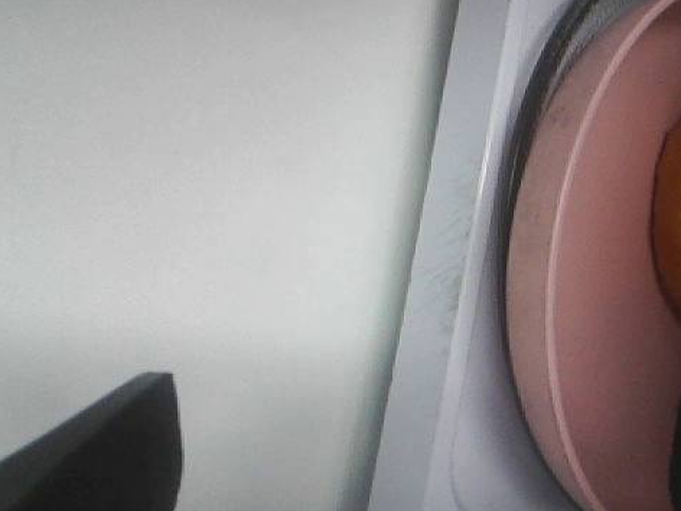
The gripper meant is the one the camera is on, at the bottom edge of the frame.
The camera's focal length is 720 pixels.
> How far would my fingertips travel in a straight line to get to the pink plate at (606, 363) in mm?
Around 160 millimeters
